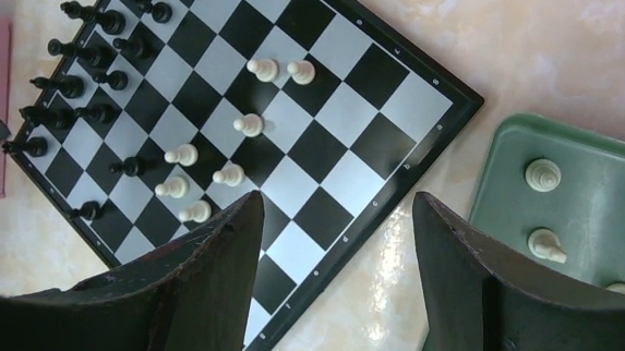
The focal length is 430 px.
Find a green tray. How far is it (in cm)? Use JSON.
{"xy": [616, 182], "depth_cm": 24.8}
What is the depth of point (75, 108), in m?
0.334
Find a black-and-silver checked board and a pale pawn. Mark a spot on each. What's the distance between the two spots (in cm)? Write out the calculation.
Black-and-silver checked board: pixel (350, 138), depth ≈ 27.9 cm
Pale pawn: pixel (265, 69), depth ≈ 28.8 cm
Difference in the image plane ≈ 7.4 cm
Depth difference = 28.8 - 27.9 = 0.9 cm
Distance = √(difference in the image plane² + depth difference²) = √(7.4² + 0.9²) = 7.5 cm
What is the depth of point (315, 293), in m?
0.288
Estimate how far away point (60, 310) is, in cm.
4.2
